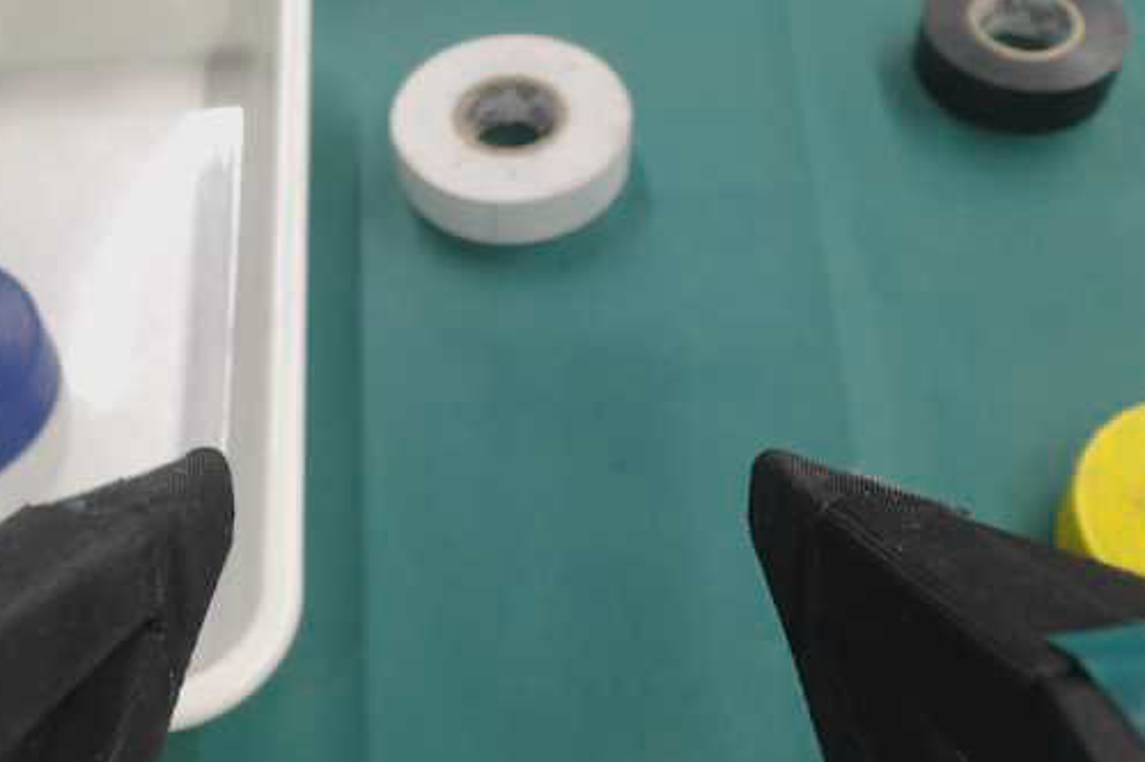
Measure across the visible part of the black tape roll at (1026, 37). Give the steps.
True size ≈ 6.2 cm
Edge pixels: (923, 24), (1118, 66)
Apparent size = sqrt((1118 - 923)^2 + (66 - 24)^2) = 199 px
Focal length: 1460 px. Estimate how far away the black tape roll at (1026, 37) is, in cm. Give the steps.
Distance = focal length * true size / apparent size = 1460 * 6.2 / 199 = 45.5 cm
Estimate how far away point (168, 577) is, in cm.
14.5
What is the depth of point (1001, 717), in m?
0.10
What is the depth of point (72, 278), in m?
0.45
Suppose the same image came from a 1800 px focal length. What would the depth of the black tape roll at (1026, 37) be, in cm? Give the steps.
Distance = focal length * true size / apparent size = 1800 * 6.2 / 199 = 56.1 cm
